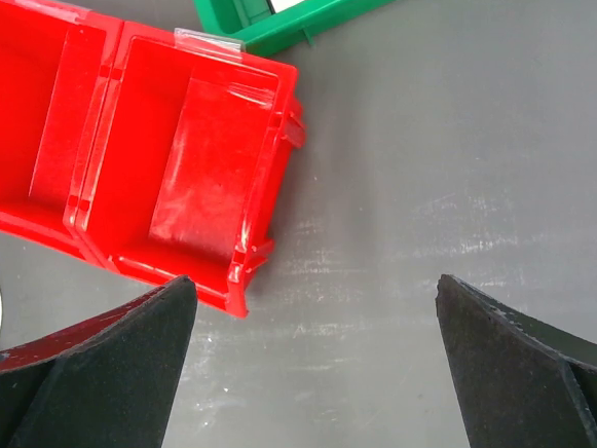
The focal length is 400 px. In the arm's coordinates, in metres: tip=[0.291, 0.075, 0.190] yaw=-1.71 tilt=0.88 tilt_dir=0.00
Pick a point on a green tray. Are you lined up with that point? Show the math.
Green tray: at (233, 6)
Spot straight below the gripper: (354, 252)
Gap right in the picture: about -0.092 m
Gap up in the picture: about 0.190 m
Picture right, in the arm's axes = (cos(yaw), sin(yaw)) = (cos(-1.71), sin(-1.71)) = (-0.139, -0.990)
Picture up, in the arm's axes = (-sin(yaw), cos(yaw)) = (0.990, -0.139)
Move = gap right * picture right + gap up * picture up = -0.092 * (-0.139, -0.990) + 0.190 * (0.990, -0.139) = (0.201, 0.065) m
New position = tip + move = (0.291, 0.075) + (0.201, 0.065) = (0.492, 0.140) m
Distance to move = sqrt(0.201^2 + 0.065^2) = 0.211 m
Lined up (within 0.02 m)? 0.211 >= 0.02, so no
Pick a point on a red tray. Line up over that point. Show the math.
Red tray: at (155, 178)
Spot straight below the gripper: (354, 252)
Gap right in the picture: about -0.162 m
Gap up in the picture: about 0.059 m
Picture right, in the arm's axes = (cos(yaw), sin(yaw)) = (cos(-1.71), sin(-1.71)) = (-0.139, -0.990)
Picture up, in the arm's axes = (-sin(yaw), cos(yaw)) = (0.990, -0.139)
Move = gap right * picture right + gap up * picture up = -0.162 * (-0.139, -0.990) + 0.059 * (0.990, -0.139) = (0.081, 0.152) m
New position = tip + move = (0.291, 0.075) + (0.081, 0.152) = (0.372, 0.227) m
Distance to move = sqrt(0.081^2 + 0.152^2) = 0.172 m
Already lined up (within 0.02 m)? 0.172 >= 0.02, so no
